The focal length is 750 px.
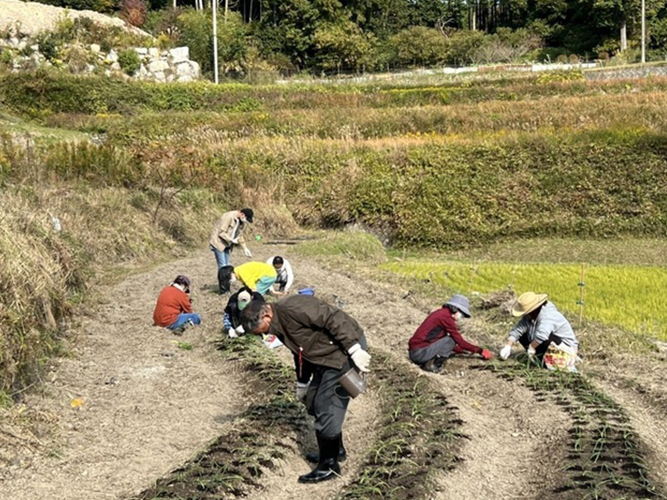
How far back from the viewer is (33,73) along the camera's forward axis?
109 feet

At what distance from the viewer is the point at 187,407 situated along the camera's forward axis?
24.9 feet

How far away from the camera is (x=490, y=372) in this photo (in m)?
8.75

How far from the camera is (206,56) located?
160 ft

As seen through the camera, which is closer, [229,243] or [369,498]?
[369,498]

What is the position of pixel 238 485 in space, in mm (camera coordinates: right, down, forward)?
(-717, 1775, 5614)

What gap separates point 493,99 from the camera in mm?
35207

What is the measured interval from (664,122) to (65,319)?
2075cm

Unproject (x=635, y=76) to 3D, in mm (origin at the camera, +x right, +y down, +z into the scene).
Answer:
(16343, -9364, 40748)

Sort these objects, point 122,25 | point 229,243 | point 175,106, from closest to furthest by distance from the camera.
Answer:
point 229,243
point 175,106
point 122,25

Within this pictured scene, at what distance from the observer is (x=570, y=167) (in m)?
22.5

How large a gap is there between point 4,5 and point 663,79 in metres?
34.1

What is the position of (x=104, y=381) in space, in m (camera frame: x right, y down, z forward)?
(-2.59, 1.49, 8.37)

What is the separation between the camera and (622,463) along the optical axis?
6.05 metres

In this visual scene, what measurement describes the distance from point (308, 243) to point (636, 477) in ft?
43.8

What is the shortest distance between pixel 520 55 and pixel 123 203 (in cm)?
5015

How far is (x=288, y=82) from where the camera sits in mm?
45138

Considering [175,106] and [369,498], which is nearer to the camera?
[369,498]

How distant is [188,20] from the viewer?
49144mm

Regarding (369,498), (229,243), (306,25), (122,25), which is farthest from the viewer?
(306,25)

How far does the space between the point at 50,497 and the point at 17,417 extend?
4.52 ft

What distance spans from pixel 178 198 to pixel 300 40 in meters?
39.1
